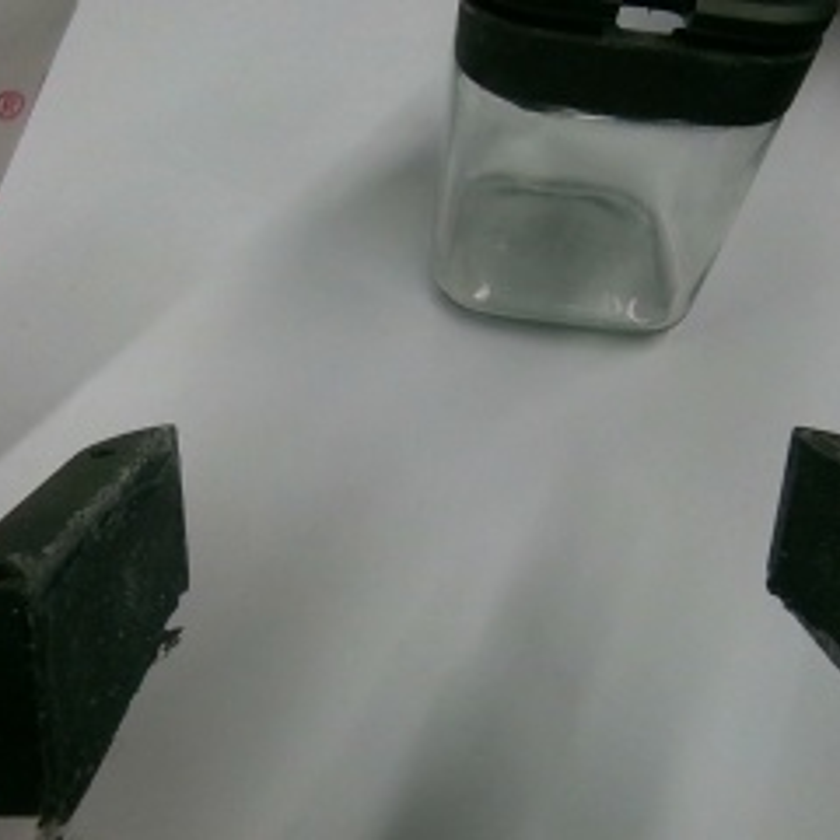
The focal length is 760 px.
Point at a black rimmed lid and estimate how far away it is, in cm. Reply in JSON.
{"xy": [551, 54], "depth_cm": 14.6}
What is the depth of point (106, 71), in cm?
28.1
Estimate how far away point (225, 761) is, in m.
0.142
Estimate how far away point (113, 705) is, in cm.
7.7
